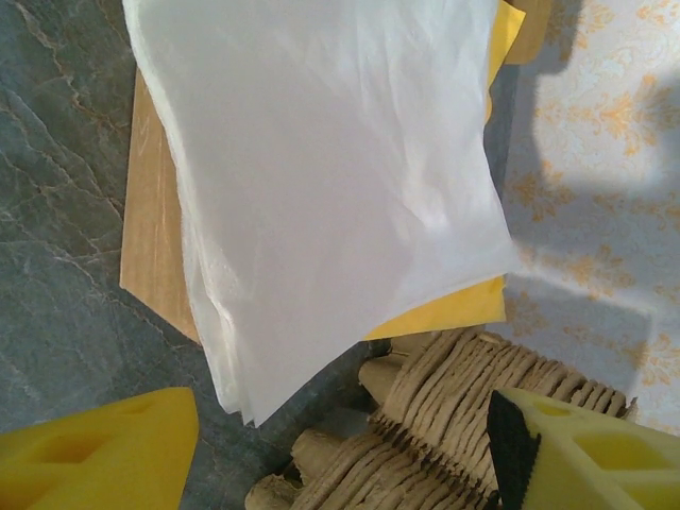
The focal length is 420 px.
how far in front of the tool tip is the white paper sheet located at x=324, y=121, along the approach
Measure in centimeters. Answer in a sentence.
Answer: Only counting the approach direction, the white paper sheet located at x=324, y=121 is forward of the fingertip plane by 9 centimeters.
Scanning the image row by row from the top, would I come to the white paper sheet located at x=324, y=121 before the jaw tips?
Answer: Yes.
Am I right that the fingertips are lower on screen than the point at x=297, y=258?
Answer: Yes.
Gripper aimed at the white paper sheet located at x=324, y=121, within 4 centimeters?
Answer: No.
